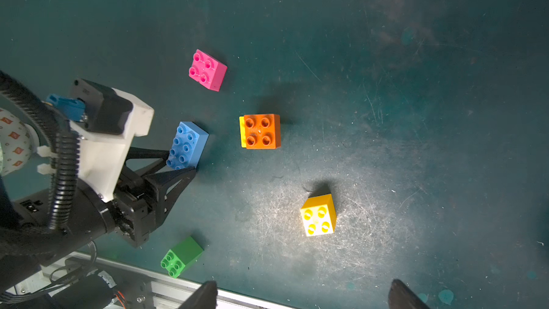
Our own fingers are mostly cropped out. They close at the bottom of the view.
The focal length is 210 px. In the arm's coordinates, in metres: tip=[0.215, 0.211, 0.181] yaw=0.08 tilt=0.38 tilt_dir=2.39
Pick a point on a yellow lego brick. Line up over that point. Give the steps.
Yellow lego brick: at (318, 210)
Spot straight below the gripper: (332, 198)
Error right in the image ≈ -0.013 m
Error up in the image ≈ -0.007 m
Image right, in the arm's axes = (cos(yaw), sin(yaw)) = (cos(0.08), sin(0.08)) = (0.997, 0.080)
Image up, in the arm's axes = (-sin(yaw), cos(yaw)) = (-0.080, 0.997)
Move = error right × image right + error up × image up = -0.013 × (0.997, 0.080) + (-0.007) × (-0.080, 0.997) = (-0.012, -0.008) m
Target = tip + move = (0.215, 0.211) + (-0.012, -0.008) = (0.203, 0.203) m
Distance to move = √((-0.012)² + (-0.008)²) = 0.014 m
Lined up to begin with (within 0.02 m)? 0.014 < 0.02, so yes
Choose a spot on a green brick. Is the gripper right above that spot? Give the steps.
Green brick: at (186, 252)
Spot straight below the gripper: (332, 198)
Error right in the image ≈ -0.213 m
Error up in the image ≈ -0.094 m
Image right, in the arm's axes = (cos(yaw), sin(yaw)) = (cos(0.08), sin(0.08)) = (0.997, 0.080)
Image up, in the arm's axes = (-sin(yaw), cos(yaw)) = (-0.080, 0.997)
Move = error right × image right + error up × image up = -0.213 × (0.997, 0.080) + (-0.094) × (-0.080, 0.997) = (-0.205, -0.111) m
Target = tip + move = (0.215, 0.211) + (-0.205, -0.111) = (0.010, 0.100) m
Distance to move = √((-0.205)² + (-0.111)²) = 0.233 m
Lined up (within 0.02 m)? 0.233 ≥ 0.02, so no
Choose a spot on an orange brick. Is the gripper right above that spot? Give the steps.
Orange brick: at (261, 129)
Spot straight below the gripper: (332, 198)
Error right in the image ≈ -0.069 m
Error up in the image ≈ 0.074 m
Image right, in the arm's axes = (cos(yaw), sin(yaw)) = (cos(0.08), sin(0.08)) = (0.997, 0.080)
Image up, in the arm's axes = (-sin(yaw), cos(yaw)) = (-0.080, 0.997)
Move = error right × image right + error up × image up = -0.069 × (0.997, 0.080) + 0.074 × (-0.080, 0.997) = (-0.075, 0.068) m
Target = tip + move = (0.215, 0.211) + (-0.075, 0.068) = (0.140, 0.279) m
Distance to move = √((-0.075)² + 0.068²) = 0.101 m
Lined up (within 0.02 m)? 0.101 ≥ 0.02, so no
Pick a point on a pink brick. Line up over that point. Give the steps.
Pink brick: at (206, 70)
Spot straight below the gripper: (332, 198)
Error right in the image ≈ -0.156 m
Error up in the image ≈ 0.139 m
Image right, in the arm's axes = (cos(yaw), sin(yaw)) = (cos(0.08), sin(0.08)) = (0.997, 0.080)
Image up, in the arm's axes = (-sin(yaw), cos(yaw)) = (-0.080, 0.997)
Move = error right × image right + error up × image up = -0.156 × (0.997, 0.080) + 0.139 × (-0.080, 0.997) = (-0.167, 0.126) m
Target = tip + move = (0.215, 0.211) + (-0.167, 0.126) = (0.048, 0.337) m
Distance to move = √((-0.167)² + 0.126²) = 0.209 m
Lined up to begin with (within 0.02 m)? 0.209 ≥ 0.02, so no
